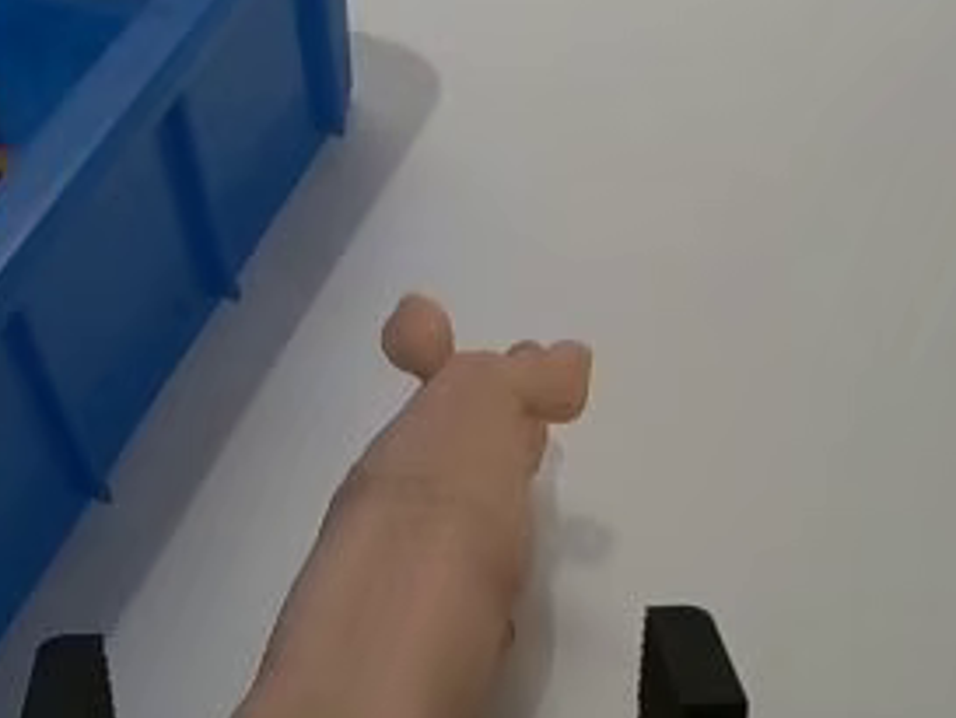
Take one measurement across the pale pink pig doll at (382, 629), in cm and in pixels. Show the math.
True span ≈ 3.0 cm
Edges: (285, 603), (505, 664)
Apparent span = √((505 − 285)² + (664 − 603)²) = 228 px
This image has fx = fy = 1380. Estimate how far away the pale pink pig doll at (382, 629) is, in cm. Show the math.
Depth = focal length × true span / apparent span = 1380 × 3.0 / 228 = 18.2 cm
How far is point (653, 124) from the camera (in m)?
0.285
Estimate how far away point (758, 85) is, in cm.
29.0
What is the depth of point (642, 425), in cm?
24.1
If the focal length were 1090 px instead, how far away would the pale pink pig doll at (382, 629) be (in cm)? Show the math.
Depth = focal length × true span / apparent span = 1090 × 3.0 / 228 = 14.3 cm
